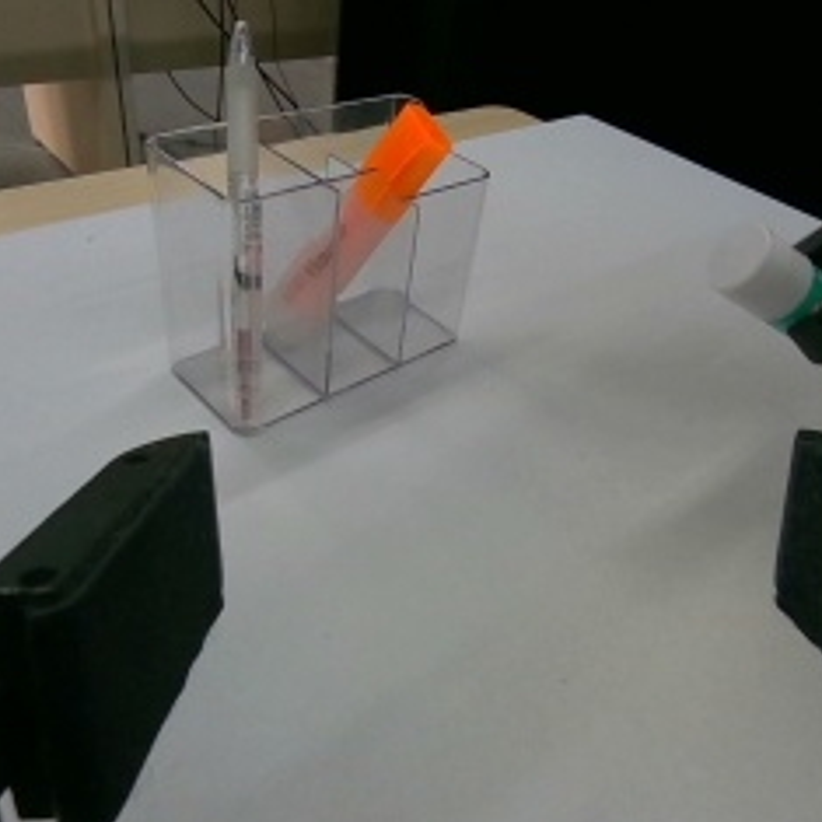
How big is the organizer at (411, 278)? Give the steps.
True size: about 13.9 cm
Opposite edges: (263, 428), (330, 106)
Size in pixels = sqrt((330 - 263)^2 + (428 - 106)^2) = 329 px
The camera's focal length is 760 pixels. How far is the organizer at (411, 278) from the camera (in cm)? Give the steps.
Depth = focal length * true size / size in pixels = 760 * 13.9 / 329 = 32.1 cm
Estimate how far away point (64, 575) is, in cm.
6.4
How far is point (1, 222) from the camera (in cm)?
44.6
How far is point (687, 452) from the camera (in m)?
0.338
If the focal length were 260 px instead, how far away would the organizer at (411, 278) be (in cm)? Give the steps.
Depth = focal length * true size / size in pixels = 260 * 13.9 / 329 = 11.0 cm
